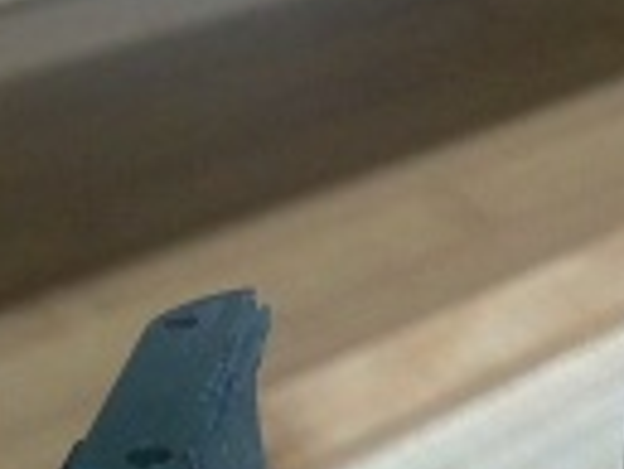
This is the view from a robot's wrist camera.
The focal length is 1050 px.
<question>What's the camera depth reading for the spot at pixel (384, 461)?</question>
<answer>around 8.7 inches</answer>
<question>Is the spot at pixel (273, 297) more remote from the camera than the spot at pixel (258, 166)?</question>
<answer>nope</answer>
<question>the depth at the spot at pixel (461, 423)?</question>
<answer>around 9.0 inches</answer>
